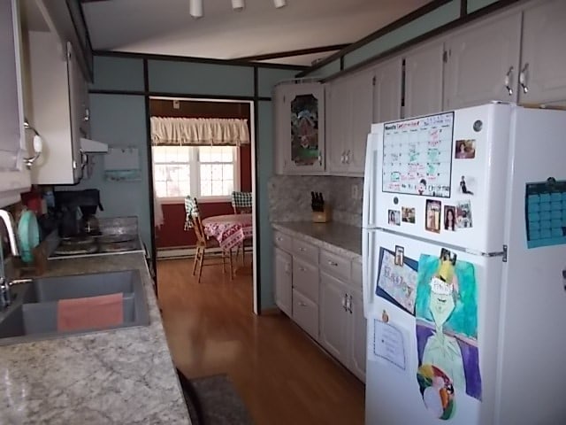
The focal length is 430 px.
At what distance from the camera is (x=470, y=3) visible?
2129mm

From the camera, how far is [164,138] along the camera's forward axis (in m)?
6.52

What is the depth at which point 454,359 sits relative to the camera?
1.54 meters

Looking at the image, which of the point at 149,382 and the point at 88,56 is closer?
the point at 149,382

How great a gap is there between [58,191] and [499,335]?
129 inches

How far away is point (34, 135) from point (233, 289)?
3.80 m

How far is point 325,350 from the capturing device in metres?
3.19

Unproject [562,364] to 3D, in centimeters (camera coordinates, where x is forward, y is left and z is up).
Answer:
(158, -103, -56)

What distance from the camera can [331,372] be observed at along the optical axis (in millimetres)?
3004

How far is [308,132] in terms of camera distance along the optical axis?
3.83 meters

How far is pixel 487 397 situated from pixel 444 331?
25cm

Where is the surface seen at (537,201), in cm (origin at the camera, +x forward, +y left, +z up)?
(145, -86, 4)

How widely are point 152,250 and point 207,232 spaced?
5.75 feet

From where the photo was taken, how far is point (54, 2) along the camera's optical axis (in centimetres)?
174

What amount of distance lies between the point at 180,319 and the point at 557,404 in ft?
10.7

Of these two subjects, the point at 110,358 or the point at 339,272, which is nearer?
the point at 110,358

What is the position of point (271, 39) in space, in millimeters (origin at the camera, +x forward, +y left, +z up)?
(3406, 88, 1376)

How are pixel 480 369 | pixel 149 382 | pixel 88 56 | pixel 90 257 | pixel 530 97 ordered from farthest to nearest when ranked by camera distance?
1. pixel 88 56
2. pixel 90 257
3. pixel 530 97
4. pixel 480 369
5. pixel 149 382

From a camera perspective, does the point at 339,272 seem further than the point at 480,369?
Yes

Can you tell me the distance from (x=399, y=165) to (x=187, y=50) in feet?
8.70

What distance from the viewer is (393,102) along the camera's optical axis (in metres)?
2.72

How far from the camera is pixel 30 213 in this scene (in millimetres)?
2215

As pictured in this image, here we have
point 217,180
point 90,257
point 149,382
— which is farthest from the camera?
point 217,180
